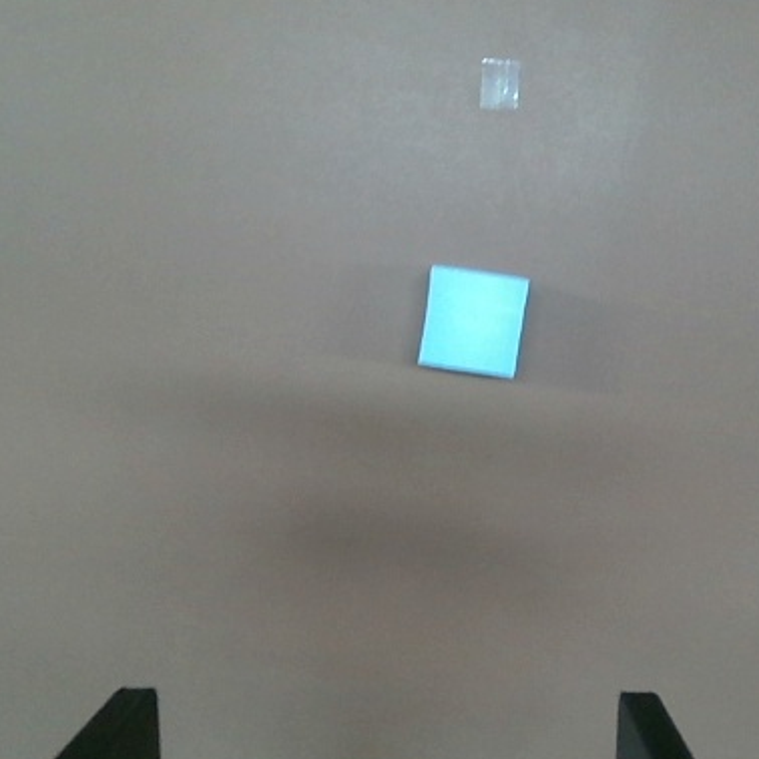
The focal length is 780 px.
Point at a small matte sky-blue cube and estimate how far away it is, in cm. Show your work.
Position in the image: (476, 308)
Endpoints: (466, 373), (480, 271)
Span in the image = √((480 - 466)² + (373 - 271)²) = 103 px
Physical span ≈ 6.4 cm
Depth = focal length × physical span / span in the image = 780 × 6.4 / 103 = 48.5 cm
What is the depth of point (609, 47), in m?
0.50
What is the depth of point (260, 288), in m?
0.54
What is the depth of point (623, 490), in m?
0.56
